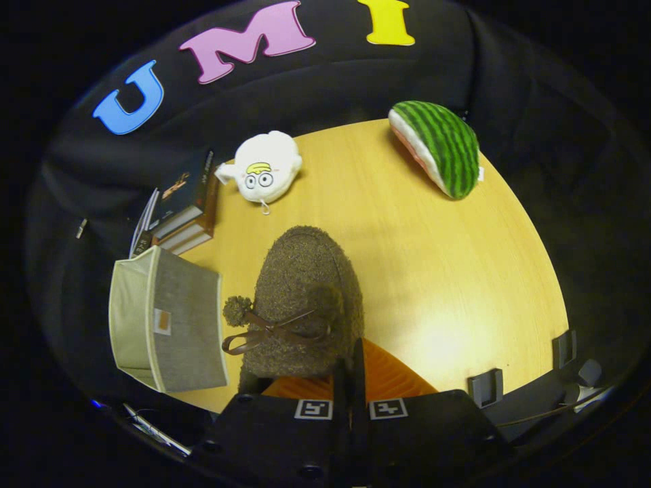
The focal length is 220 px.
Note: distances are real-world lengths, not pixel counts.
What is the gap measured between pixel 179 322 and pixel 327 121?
0.785 meters

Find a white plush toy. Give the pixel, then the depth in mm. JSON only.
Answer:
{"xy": [266, 169], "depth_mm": 423}

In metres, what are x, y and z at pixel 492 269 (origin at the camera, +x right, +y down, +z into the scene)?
(0.279, 0.047, 0.295)

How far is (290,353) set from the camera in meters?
0.102

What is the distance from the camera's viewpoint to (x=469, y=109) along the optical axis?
0.636 m

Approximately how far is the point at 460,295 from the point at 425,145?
30.0 cm

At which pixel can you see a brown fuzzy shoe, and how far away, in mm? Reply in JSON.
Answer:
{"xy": [305, 299], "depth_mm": 124}

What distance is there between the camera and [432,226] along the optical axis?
1.197 ft

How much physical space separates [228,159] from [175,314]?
2.243 ft

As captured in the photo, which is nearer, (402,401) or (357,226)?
(402,401)

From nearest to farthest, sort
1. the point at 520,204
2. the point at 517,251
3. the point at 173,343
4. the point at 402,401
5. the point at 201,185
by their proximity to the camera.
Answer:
the point at 402,401
the point at 173,343
the point at 517,251
the point at 520,204
the point at 201,185

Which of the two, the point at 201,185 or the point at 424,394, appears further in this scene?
the point at 201,185

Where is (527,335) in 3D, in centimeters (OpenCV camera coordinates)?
(32.7, 17.1, 21.9)

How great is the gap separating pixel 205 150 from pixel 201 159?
5.8cm

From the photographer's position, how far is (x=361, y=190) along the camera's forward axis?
1.460 ft

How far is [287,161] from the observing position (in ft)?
1.428

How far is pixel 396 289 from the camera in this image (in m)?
0.331

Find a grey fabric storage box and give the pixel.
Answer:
(166,325)

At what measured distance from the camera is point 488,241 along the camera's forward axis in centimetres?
32.0

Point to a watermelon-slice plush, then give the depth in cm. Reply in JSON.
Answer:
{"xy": [443, 146], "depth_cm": 31.0}

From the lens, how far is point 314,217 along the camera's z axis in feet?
1.448
